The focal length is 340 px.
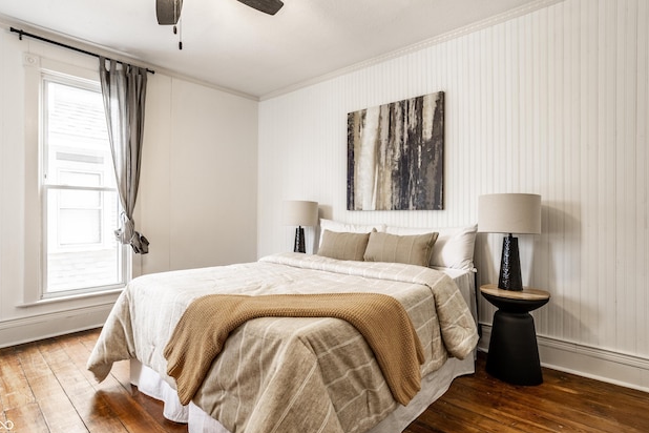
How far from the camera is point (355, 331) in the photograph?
1.43 metres

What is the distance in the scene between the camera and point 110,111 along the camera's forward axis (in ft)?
11.0

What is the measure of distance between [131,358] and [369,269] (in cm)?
166

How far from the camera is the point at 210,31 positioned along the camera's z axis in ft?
9.92

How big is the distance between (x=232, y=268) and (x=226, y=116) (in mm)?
2549

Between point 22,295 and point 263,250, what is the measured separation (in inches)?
101

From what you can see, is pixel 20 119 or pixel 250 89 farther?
pixel 250 89

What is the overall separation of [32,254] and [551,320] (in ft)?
14.2

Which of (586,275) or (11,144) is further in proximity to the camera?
(11,144)

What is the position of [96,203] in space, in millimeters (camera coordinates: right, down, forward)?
(-2314, -133, 3424)

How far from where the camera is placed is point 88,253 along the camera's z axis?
11.1 feet

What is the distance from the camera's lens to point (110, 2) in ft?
8.56

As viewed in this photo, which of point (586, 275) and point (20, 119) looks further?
point (20, 119)

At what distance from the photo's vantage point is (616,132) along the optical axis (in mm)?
2321

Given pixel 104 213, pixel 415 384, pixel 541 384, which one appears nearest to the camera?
pixel 415 384

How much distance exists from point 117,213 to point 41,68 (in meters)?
1.44

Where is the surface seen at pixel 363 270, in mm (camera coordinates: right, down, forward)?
(286, 394, 2483)

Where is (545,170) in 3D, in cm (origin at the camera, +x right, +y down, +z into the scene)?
(167, -34, 259)

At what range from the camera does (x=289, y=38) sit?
3154mm

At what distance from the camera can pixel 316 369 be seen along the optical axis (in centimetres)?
124

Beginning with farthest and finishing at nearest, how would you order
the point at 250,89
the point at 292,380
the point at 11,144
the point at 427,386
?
the point at 250,89, the point at 11,144, the point at 427,386, the point at 292,380

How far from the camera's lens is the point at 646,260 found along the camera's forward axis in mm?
2238

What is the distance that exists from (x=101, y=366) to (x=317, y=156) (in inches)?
115
